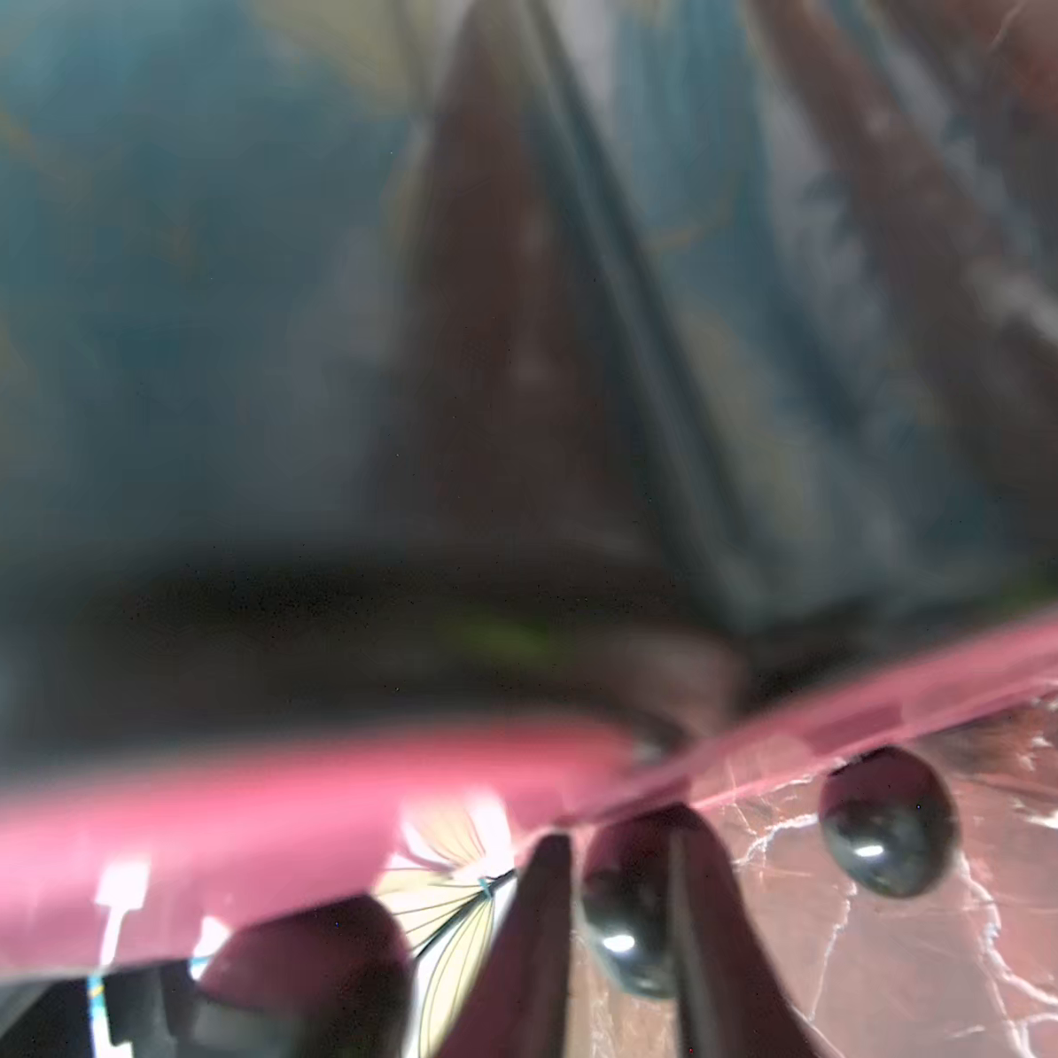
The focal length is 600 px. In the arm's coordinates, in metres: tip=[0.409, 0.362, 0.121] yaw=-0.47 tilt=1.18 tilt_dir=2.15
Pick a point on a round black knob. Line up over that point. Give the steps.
Round black knob: at (890, 817)
Going straight down, the gripper lands at: (934, 784)
Error right in the image ≈ -0.004 m
Error up in the image ≈ -0.007 m
Image right, in the arm's axes = (cos(yaw), sin(yaw)) = (cos(-0.47), sin(-0.47)) = (0.892, -0.453)
Image up, in the arm's axes = (-sin(yaw), cos(yaw)) = (0.453, 0.892)
Move = error right × image right + error up × image up = -0.004 × (0.892, -0.453) + (-0.007) × (0.453, 0.892) = (-0.007, -0.004) m
New position = tip + move = (0.409, 0.362) + (-0.007, -0.004) = (0.402, 0.358) m
Length of the move = √((-0.007)² + (-0.004)²) = 0.008 m
Lined up before the move (within 0.02 m)? 0.008 < 0.02, so yes
